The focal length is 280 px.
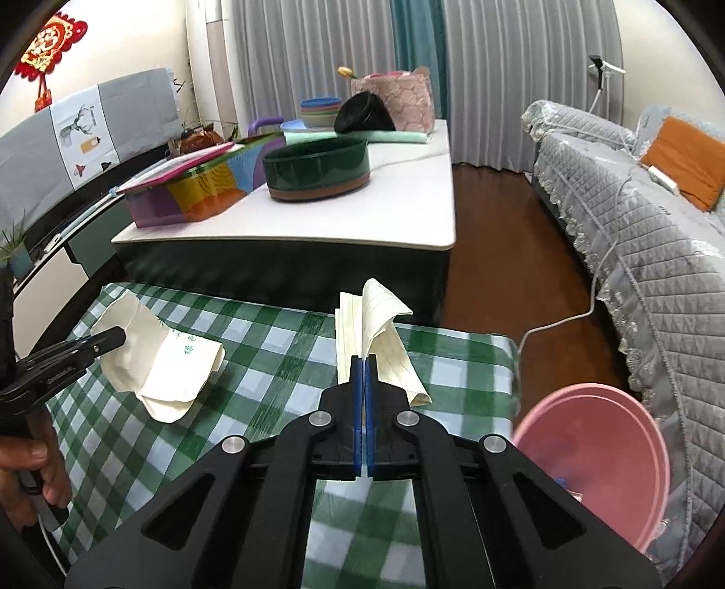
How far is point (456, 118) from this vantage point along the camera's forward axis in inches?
60.96

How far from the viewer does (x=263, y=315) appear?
12.44 inches

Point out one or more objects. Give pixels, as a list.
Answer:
- lined paper sheet (381, 335)
- pink bin (603, 449)

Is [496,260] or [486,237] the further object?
[486,237]

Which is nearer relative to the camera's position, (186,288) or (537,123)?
(186,288)

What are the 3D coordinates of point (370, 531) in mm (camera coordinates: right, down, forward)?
(6, 164, 144)

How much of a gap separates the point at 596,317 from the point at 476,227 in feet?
2.02

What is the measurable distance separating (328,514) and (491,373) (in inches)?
7.34

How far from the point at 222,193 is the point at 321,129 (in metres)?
0.45

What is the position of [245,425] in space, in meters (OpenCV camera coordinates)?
(-0.104, 0.115, 0.215)

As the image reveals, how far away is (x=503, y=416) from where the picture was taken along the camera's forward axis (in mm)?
200

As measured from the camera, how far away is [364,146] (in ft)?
1.02

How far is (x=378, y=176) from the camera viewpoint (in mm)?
374

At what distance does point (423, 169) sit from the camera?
39.3 cm

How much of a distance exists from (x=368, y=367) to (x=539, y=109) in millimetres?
1634

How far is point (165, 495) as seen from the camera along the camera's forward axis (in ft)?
0.13

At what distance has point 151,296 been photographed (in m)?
0.37

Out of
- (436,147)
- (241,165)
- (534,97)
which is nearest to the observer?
(241,165)
